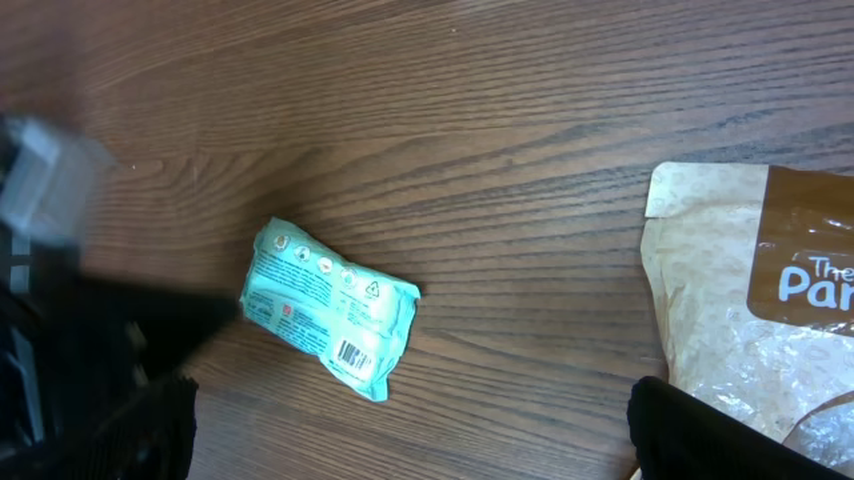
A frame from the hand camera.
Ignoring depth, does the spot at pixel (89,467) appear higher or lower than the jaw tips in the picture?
lower
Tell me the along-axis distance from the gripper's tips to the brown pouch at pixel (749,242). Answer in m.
approx. 0.101 m
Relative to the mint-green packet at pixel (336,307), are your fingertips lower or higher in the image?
lower
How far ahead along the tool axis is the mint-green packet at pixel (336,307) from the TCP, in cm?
approx. 16.3 cm
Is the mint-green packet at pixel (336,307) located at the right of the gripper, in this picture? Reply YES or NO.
NO
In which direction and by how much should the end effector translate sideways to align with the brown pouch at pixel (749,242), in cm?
right by 14.3 cm
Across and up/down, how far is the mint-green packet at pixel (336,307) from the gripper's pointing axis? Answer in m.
left by 0.057 m / down by 0.085 m
